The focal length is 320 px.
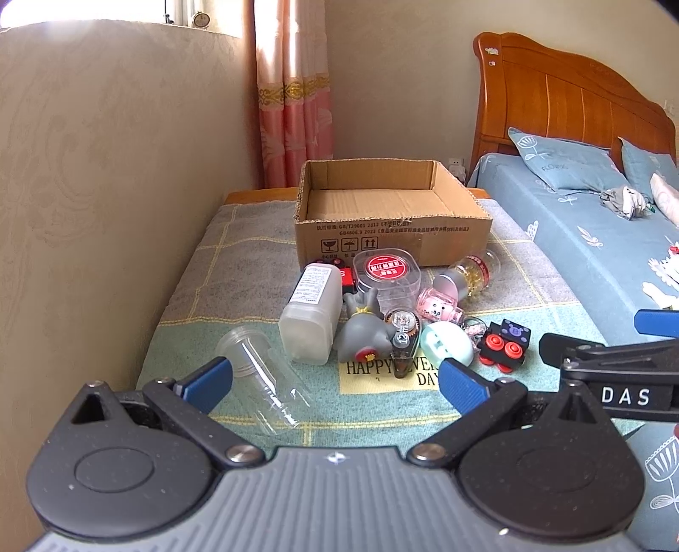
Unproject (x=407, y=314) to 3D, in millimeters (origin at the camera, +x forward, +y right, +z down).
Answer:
(336, 77, 31)

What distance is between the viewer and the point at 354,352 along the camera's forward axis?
0.909 feet

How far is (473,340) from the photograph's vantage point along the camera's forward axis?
0.298 m

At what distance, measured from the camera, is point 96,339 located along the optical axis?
0.243 metres

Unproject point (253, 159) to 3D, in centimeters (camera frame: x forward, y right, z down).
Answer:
(82.6, -23.3, -35.6)

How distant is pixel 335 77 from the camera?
3.974ft

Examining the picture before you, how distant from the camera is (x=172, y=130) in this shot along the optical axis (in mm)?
376

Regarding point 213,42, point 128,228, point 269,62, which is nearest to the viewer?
point 128,228

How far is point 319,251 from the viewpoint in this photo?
38.1 cm

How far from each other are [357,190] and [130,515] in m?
0.586

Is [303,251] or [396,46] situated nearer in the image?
[303,251]

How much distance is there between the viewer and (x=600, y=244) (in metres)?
0.671

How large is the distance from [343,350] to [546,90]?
160.6 centimetres

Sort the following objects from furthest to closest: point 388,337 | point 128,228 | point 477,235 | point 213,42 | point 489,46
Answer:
point 489,46, point 213,42, point 477,235, point 128,228, point 388,337

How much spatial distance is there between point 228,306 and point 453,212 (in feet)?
1.243

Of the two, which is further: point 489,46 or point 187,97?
point 489,46

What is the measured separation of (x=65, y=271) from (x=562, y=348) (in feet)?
1.198

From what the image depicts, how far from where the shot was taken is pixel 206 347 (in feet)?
1.039

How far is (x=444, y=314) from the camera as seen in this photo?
1.066 feet

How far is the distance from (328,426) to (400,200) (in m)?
0.415

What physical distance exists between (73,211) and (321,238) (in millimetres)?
273

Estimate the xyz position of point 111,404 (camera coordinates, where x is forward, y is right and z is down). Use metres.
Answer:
(0.070, -0.065, 0.034)

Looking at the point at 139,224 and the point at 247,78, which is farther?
the point at 247,78
